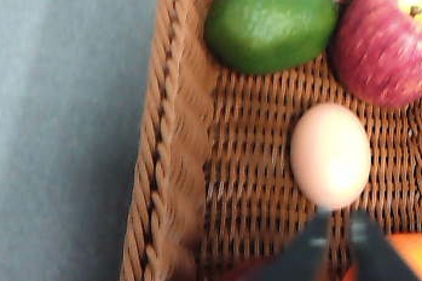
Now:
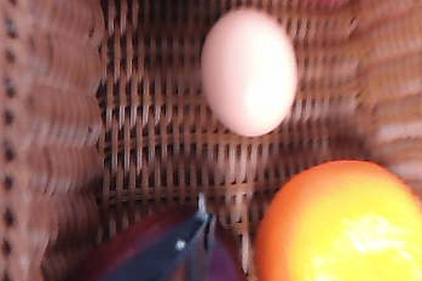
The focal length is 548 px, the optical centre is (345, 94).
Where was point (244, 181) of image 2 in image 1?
hidden
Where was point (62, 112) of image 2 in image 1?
[185, 172]
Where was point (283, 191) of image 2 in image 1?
hidden
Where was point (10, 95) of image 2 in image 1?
[159, 139]
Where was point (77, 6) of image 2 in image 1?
[199, 93]
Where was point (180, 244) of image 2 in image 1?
on the gripper
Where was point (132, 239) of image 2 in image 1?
[240, 276]
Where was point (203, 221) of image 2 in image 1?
on the gripper
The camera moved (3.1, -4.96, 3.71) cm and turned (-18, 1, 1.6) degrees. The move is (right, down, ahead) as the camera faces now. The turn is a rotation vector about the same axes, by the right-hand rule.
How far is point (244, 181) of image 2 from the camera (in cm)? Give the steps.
Same point in image 1: hidden, so can't triangulate
Depth by eye ≈ 26.7 cm
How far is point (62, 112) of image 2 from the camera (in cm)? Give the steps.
Same point in image 1: (185, 172)
Lens distortion: small
With the camera's turn undone = (185, 172) rotated by (18, -1, -1.6) degrees = (174, 3)
Shift in x = 174 - 62 = 112 px
Pixels from centre = 174 - 345 = -171 px
Depth = (focal length × move right - pixels from centre × move ahead) / shift = (548 × 3.1 - (-171) × 3.71) / 112 = (1698.8 - (-634.41)) / 112 = 2333.21 / 112 = 20.8 cm
